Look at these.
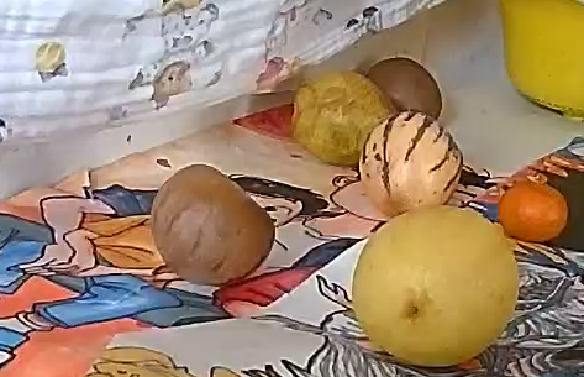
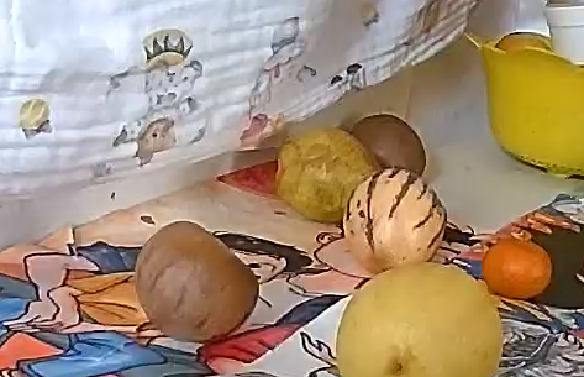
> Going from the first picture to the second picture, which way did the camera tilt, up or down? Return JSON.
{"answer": "up"}
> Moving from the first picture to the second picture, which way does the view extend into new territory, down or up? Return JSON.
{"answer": "up"}
